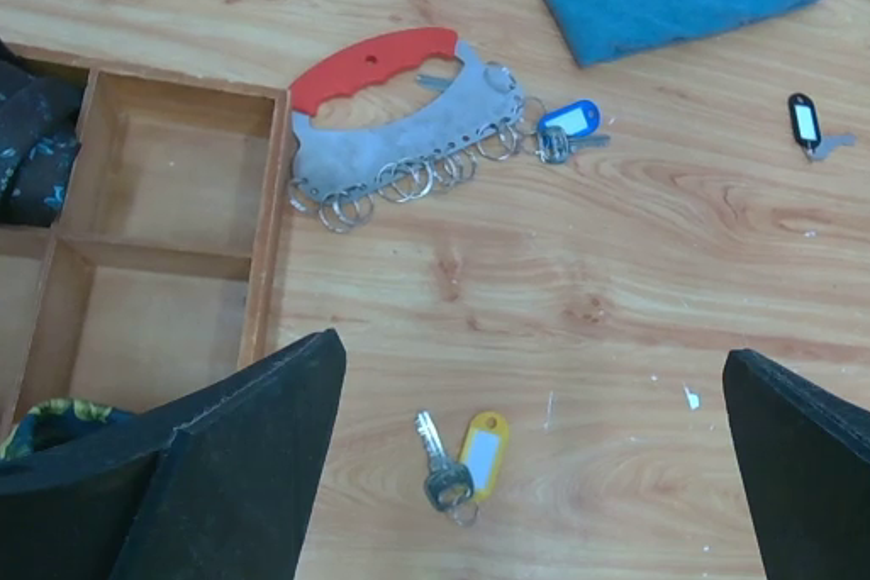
Which side of the blue-tagged key at pixel (580, 117), left or right from the camera's view, can a gripper come in from sideways with no risk of bumping the red curved handle? right
Would the horizontal pixel coordinate of the centre be smaller than that of the blue-tagged key at pixel (580, 117)? yes
If the gripper's shell got scuffed by the red curved handle, which side, right or left in the camera's view, would the scuff least likely be on? right
